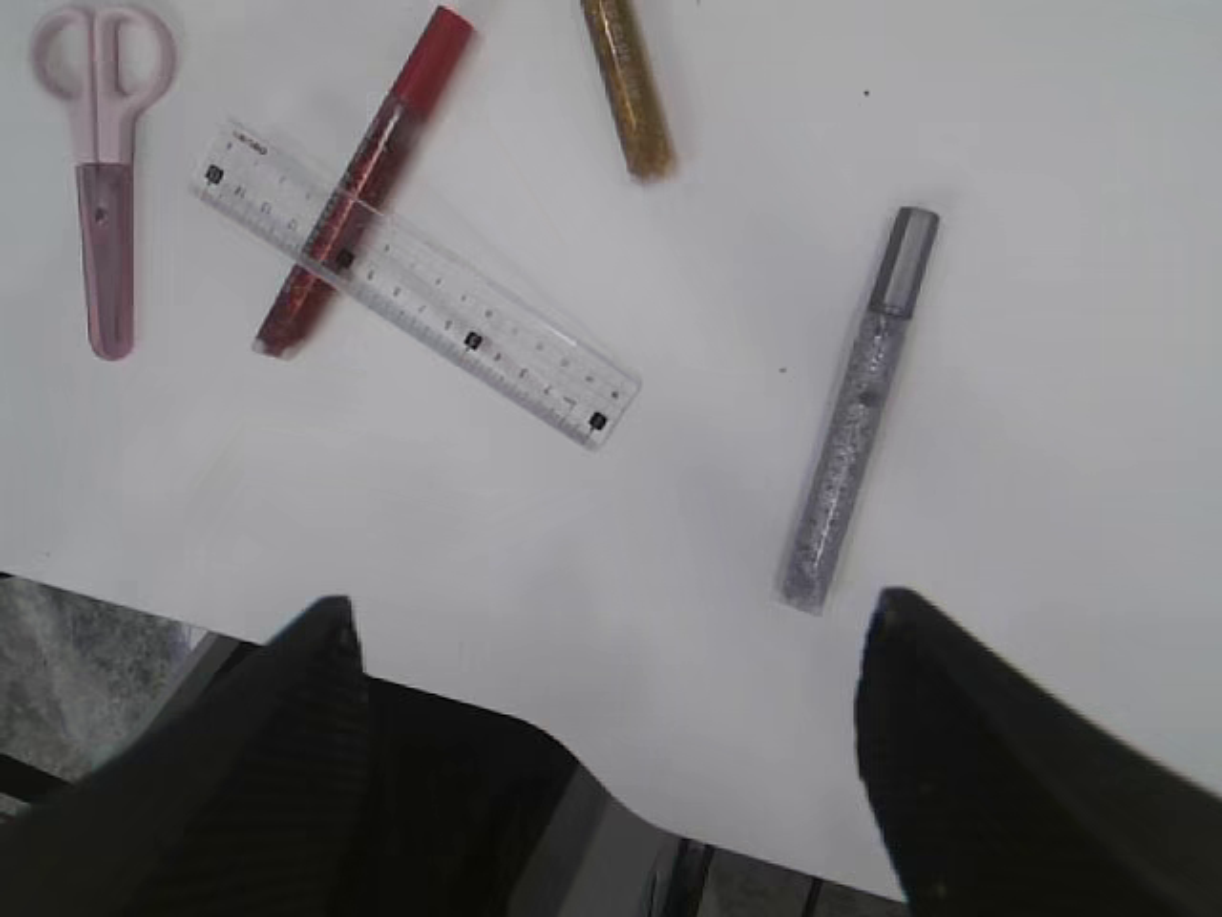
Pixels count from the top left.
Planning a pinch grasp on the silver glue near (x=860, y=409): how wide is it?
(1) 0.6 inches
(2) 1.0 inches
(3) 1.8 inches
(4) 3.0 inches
(1) 0.6 inches

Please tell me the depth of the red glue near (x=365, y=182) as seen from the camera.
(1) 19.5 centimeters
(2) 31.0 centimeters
(2) 31.0 centimeters

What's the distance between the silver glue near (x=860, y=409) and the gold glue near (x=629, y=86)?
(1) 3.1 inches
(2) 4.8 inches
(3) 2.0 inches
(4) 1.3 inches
(2) 4.8 inches

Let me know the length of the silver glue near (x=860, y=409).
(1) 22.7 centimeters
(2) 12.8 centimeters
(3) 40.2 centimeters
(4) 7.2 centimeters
(2) 12.8 centimeters

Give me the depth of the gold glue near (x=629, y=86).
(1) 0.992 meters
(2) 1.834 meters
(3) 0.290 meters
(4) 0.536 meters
(3) 0.290 meters

